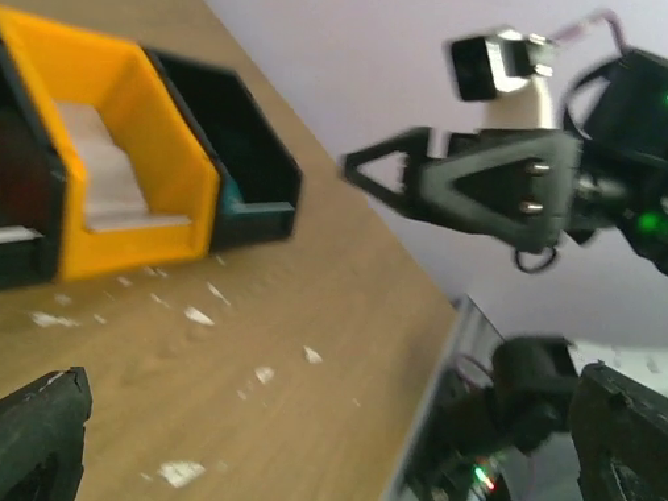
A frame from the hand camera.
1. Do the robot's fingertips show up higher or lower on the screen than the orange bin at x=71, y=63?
lower
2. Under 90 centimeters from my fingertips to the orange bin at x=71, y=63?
yes
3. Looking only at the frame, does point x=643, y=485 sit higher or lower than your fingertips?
lower
